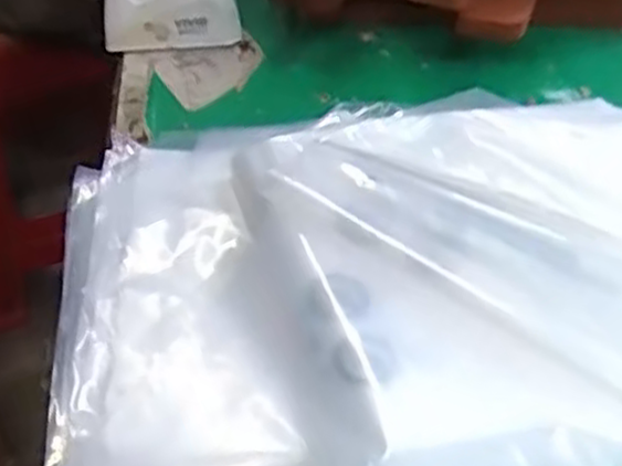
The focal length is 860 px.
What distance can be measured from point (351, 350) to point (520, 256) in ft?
0.375

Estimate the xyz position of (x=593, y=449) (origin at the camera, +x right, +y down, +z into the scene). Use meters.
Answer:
(0.142, 0.110, 0.441)

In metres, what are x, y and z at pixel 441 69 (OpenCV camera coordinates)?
(0.109, -0.138, 0.751)

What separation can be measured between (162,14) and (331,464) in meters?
0.448

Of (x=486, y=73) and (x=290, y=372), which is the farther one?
(x=486, y=73)

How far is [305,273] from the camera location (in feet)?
1.666

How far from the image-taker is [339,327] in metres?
0.479

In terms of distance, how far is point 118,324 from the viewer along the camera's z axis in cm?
50.5

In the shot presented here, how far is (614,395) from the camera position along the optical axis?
1.494 ft

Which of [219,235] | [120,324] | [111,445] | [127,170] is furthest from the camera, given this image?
[127,170]

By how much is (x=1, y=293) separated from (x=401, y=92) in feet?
3.047

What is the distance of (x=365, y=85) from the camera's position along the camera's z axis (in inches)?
28.67

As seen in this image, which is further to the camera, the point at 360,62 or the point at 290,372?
the point at 360,62

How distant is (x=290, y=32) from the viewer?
0.791 m

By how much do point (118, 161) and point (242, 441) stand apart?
0.251m

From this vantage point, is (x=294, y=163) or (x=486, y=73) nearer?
(x=294, y=163)

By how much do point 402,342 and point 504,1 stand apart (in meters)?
0.332

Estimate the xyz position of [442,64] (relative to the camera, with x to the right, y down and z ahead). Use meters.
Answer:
(0.110, -0.143, 0.754)

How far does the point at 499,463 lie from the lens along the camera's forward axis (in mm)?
434

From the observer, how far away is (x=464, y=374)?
0.461 metres

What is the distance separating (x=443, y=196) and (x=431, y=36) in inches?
10.97

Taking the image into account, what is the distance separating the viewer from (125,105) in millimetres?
683

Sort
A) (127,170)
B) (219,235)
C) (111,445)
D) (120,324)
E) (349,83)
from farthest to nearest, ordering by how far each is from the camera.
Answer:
(349,83) → (127,170) → (219,235) → (120,324) → (111,445)
